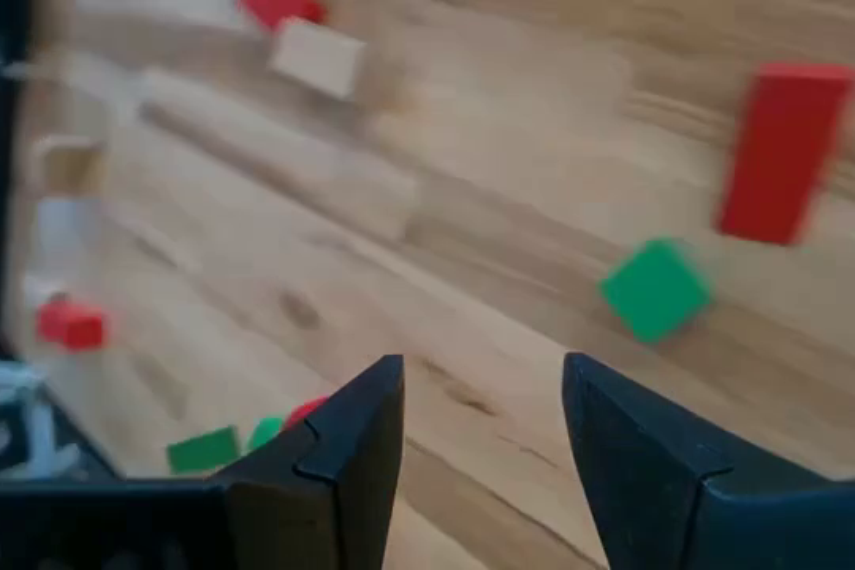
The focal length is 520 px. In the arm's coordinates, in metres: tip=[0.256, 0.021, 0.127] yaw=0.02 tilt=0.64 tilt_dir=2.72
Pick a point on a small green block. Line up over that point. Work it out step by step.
Small green block: at (656, 288)
Going straight down, the gripper lands at: (627, 309)
Error right in the image ≈ 0.010 m
Error up in the image ≈ 0.009 m
Image right, in the arm's axes = (cos(yaw), sin(yaw)) = (cos(0.02), sin(0.02)) = (1.000, 0.020)
Image up, in the arm's axes = (-sin(yaw), cos(yaw)) = (-0.020, 1.000)
Move = error right · image right + error up · image up = 0.010 · (1.000, 0.020) + 0.009 · (-0.020, 1.000) = (0.010, 0.009) m
Target = tip + move = (0.256, 0.021) + (0.010, 0.009) = (0.266, 0.030) m
Length of the move = √(0.010² + 0.009²) = 0.013 m
Already lined up (within 0.02 m)? 0.013 < 0.02, so yes
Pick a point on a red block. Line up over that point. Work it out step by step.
Red block: at (782, 151)
Going straight down, the gripper lands at: (627, 309)
Error right in the image ≈ 0.048 m
Error up in the image ≈ 0.059 m
Image right, in the arm's axes = (cos(yaw), sin(yaw)) = (cos(0.02), sin(0.02)) = (1.000, 0.020)
Image up, in the arm's axes = (-sin(yaw), cos(yaw)) = (-0.020, 1.000)
Move = error right · image right + error up · image up = 0.048 · (1.000, 0.020) + 0.059 · (-0.020, 1.000) = (0.047, 0.060) m
Target = tip + move = (0.256, 0.021) + (0.047, 0.060) = (0.303, 0.081) m
Length of the move = √(0.047² + 0.060²) = 0.076 m
Already lined up (within 0.02 m)? 0.076 ≥ 0.02, so no
